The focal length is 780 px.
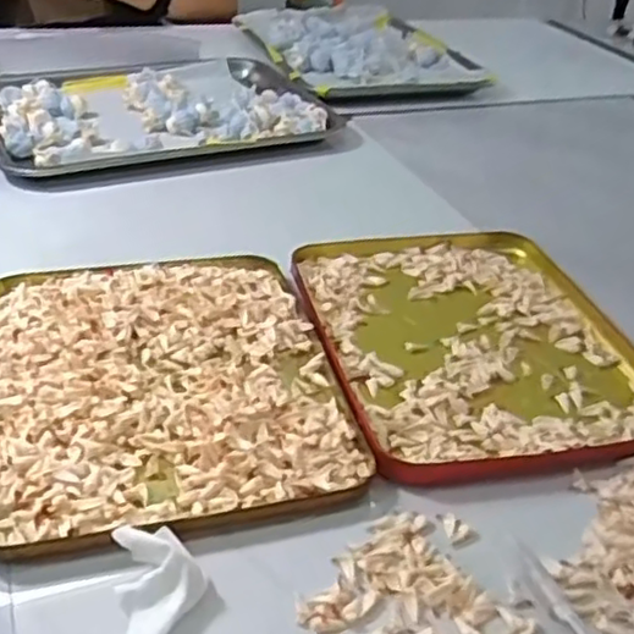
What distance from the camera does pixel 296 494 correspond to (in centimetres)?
38.9

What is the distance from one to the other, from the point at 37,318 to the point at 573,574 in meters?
0.34

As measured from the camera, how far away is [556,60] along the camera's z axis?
1.24 metres

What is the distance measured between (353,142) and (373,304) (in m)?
0.34

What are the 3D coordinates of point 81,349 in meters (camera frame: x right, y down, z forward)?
(-0.143, 0.020, 0.473)

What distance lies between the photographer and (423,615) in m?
0.34

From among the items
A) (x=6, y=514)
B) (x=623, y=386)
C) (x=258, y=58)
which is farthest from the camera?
(x=258, y=58)

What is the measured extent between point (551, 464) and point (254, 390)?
172 millimetres

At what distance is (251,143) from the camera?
30.58 inches

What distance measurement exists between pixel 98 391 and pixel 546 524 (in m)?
0.25

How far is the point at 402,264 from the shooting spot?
0.61 m

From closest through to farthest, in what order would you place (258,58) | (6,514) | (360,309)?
(6,514), (360,309), (258,58)

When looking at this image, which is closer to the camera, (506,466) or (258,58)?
(506,466)

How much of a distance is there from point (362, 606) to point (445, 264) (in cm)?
32.1

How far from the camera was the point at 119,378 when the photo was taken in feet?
1.50

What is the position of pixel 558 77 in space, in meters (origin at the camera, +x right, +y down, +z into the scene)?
(0.361, -0.358, 1.157)

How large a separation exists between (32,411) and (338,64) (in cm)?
71.8

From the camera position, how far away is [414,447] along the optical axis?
431 millimetres

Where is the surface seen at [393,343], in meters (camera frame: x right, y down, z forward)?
(0.052, 0.018, 0.519)

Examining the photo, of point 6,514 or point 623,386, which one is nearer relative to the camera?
point 6,514

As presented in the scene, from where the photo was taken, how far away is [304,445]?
417 millimetres

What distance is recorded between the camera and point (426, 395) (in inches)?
18.43

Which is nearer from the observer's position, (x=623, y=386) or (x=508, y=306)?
(x=623, y=386)
